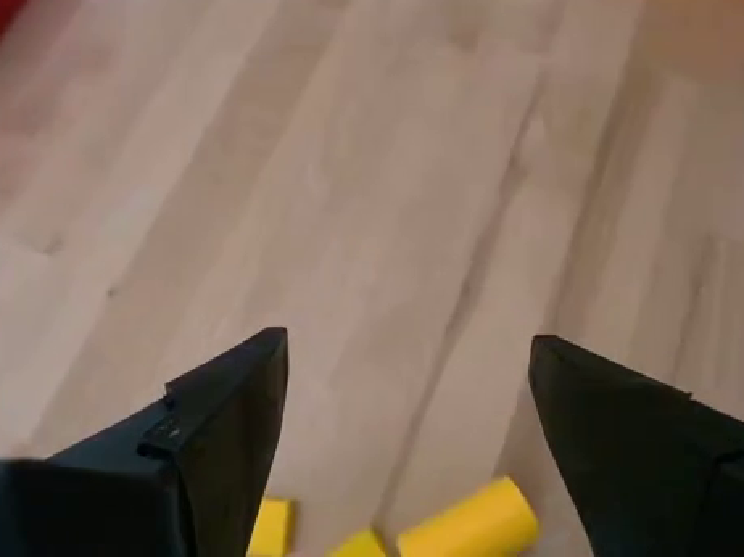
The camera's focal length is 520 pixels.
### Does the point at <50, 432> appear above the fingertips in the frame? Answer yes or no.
no

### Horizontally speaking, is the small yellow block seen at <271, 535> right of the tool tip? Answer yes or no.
no

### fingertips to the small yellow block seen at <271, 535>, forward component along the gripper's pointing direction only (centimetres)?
roughly 9 centimetres

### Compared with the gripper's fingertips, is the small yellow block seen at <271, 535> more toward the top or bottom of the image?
bottom

